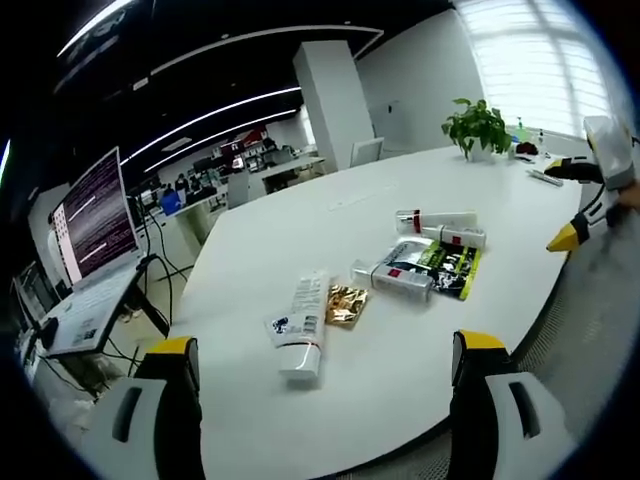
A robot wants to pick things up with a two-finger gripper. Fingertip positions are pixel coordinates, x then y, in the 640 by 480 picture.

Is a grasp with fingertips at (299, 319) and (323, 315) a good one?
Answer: No

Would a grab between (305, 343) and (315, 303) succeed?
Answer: No

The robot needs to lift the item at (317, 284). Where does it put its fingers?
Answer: [[281, 322], [342, 318]]

